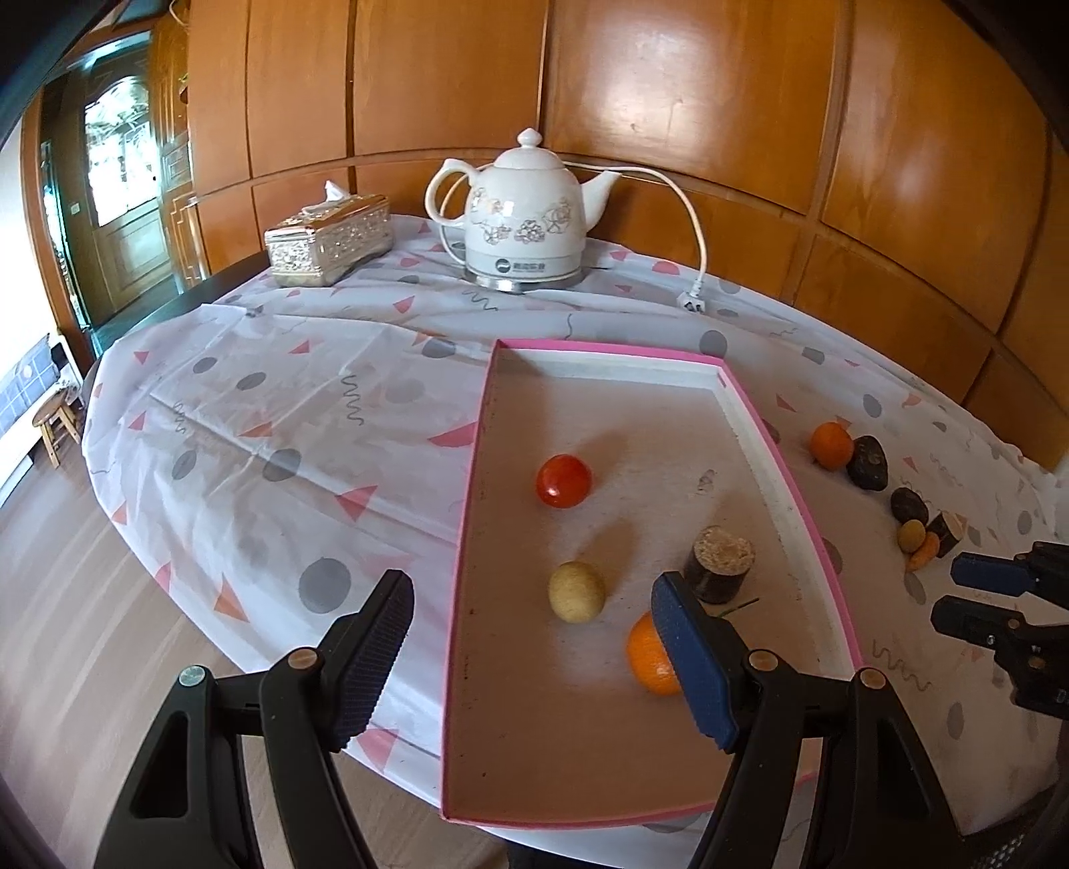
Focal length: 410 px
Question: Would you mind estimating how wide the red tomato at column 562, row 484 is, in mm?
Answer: Looks like 30 millimeters.

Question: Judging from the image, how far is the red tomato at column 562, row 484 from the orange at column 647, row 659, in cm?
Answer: About 10.1 centimeters.

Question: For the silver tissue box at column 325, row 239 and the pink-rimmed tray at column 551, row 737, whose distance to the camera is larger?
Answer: The silver tissue box is deeper.

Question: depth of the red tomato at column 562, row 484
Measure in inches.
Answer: I'd estimate 8.4 inches.

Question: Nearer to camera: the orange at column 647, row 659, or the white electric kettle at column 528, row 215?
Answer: The orange, I think.

